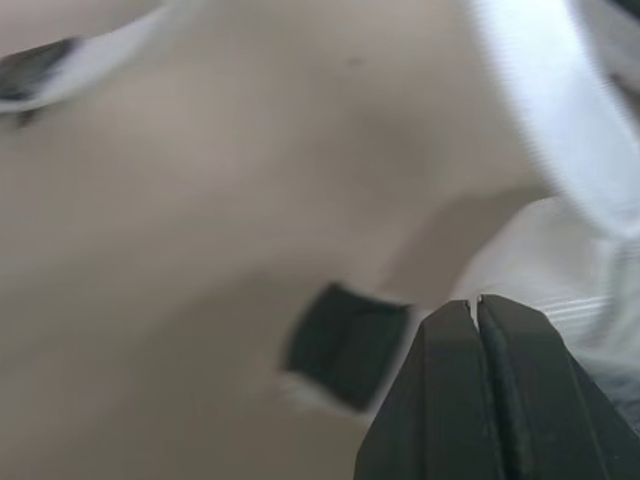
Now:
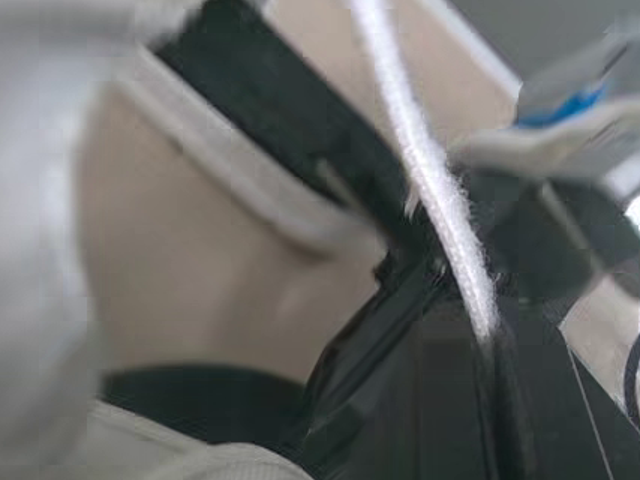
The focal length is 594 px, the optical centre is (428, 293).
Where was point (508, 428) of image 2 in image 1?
on the gripper
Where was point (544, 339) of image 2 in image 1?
on the gripper
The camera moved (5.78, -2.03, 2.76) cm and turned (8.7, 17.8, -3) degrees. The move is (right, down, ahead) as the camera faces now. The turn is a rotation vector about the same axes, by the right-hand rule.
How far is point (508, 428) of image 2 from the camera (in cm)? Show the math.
Same point in image 1: it moves with the camera, so can't triangulate
Estimated depth ≈ 6.6 cm
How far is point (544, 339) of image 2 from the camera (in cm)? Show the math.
Same point in image 1: it moves with the camera, so can't triangulate
Estimated depth ≈ 7.6 cm
